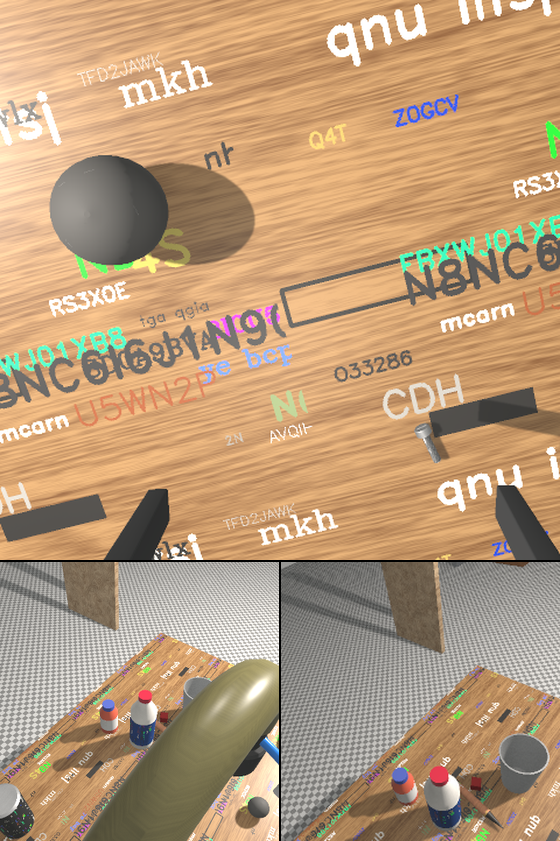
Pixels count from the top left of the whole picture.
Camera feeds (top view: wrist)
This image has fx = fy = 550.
Q1. Left or right of the gripper: the ball?
A1. Left

Q2. Does the end effector have to travel left to line up with the bolt?
A2. No

Q3. Along the approach direction, how far is the bolt past the fingertips? A rough figure will do.
A3. 10 cm

Q4. Is moving up or moving down in the wrist cam view what aims the gripper at the ball?
A4. Up

Q5. how far forward along the gripper's axis is the ball relative to the finger tips
A rough figure will do.
A5. 7 cm

